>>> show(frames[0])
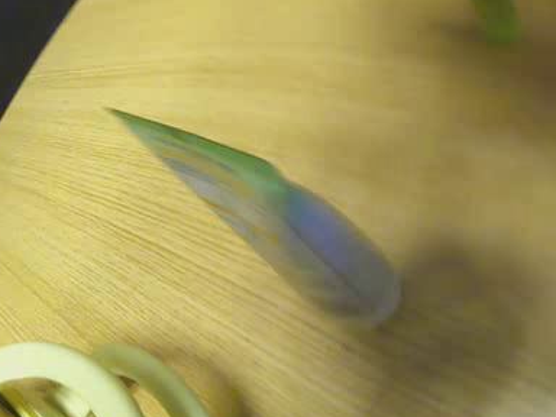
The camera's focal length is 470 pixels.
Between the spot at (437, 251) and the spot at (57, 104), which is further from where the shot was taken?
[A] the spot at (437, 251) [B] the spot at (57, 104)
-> [B] the spot at (57, 104)
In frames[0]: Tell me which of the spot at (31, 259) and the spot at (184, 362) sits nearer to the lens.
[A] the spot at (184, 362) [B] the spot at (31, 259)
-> [A] the spot at (184, 362)
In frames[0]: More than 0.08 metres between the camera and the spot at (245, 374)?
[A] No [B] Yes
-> [B] Yes
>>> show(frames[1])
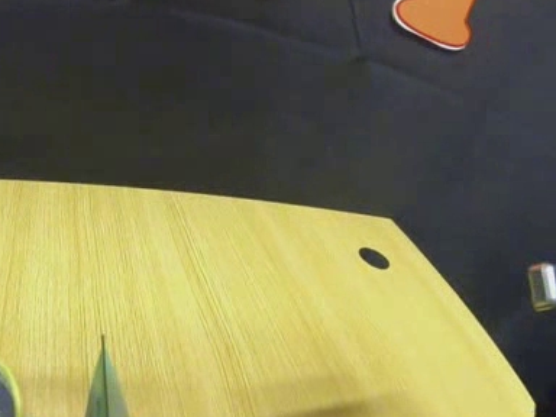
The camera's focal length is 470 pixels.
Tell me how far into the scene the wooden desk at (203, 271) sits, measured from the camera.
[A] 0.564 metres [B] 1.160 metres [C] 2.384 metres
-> [A] 0.564 metres
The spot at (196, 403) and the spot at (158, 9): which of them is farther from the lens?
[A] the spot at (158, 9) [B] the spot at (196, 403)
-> [A] the spot at (158, 9)
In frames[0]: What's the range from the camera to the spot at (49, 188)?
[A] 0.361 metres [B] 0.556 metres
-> [A] 0.361 metres
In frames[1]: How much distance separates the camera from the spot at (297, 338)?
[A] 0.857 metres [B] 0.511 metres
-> [B] 0.511 metres
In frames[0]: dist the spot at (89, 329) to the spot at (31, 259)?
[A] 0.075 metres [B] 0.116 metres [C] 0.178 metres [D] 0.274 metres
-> [B] 0.116 metres
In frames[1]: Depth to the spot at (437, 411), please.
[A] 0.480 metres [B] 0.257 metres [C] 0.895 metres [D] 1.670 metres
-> [A] 0.480 metres
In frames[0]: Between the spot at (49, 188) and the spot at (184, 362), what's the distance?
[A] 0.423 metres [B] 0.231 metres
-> [B] 0.231 metres
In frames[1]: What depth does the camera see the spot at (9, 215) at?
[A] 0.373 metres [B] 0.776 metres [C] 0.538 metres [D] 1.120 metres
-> [C] 0.538 metres
